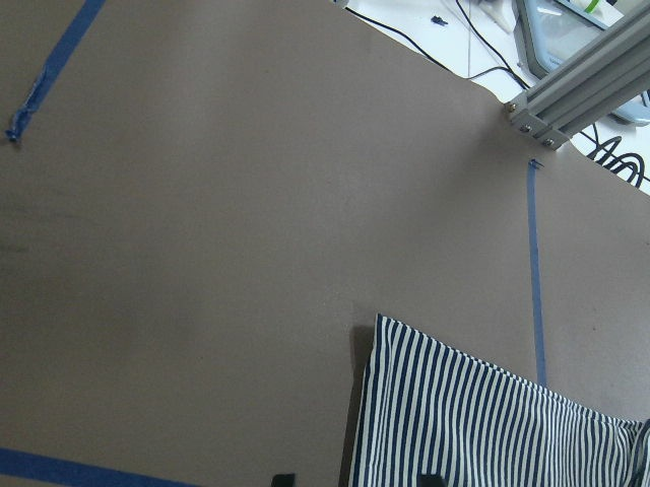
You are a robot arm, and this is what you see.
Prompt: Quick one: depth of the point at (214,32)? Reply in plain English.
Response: The point at (214,32) is at a depth of 35.0 centimetres.

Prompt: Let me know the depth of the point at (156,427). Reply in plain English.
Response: Along the camera's viewing axis, the point at (156,427) is 23.8 centimetres out.

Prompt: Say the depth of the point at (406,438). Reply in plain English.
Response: The point at (406,438) lies at roughly 30.0 centimetres from the camera.

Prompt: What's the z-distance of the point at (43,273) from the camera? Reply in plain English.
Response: The distance from the camera to the point at (43,273) is 23.9 centimetres.

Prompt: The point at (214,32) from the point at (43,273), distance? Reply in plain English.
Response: Taking depth into account, the point at (214,32) and the point at (43,273) are 21.3 centimetres apart.

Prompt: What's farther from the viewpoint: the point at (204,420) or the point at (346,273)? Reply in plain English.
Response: Of the point at (204,420) and the point at (346,273), the one with the larger depth is the point at (346,273).

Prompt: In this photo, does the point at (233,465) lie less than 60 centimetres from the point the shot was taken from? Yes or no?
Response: yes

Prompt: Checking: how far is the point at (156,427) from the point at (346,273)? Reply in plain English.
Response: Measured point to point, the point at (156,427) and the point at (346,273) are 15.2 centimetres apart.

